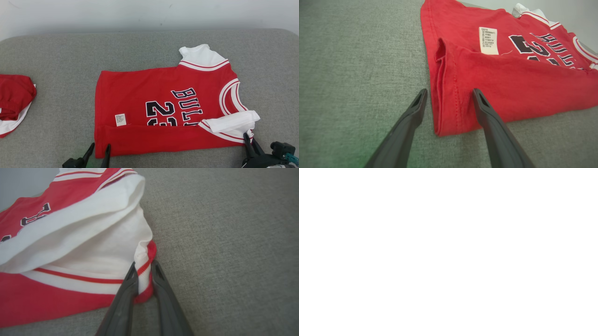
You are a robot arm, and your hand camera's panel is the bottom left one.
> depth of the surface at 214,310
In camera coordinates, the surface at 214,310 has a depth of 7.4 cm.
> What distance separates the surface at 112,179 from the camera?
From the lens, the surface at 112,179 is about 15.8 cm away.
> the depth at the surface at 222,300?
Relative to the camera, the surface at 222,300 sits at a depth of 7.6 cm.
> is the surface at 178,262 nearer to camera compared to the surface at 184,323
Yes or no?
no
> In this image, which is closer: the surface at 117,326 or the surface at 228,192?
The nearer to the camera, of the surface at 117,326 and the surface at 228,192, is the surface at 117,326.
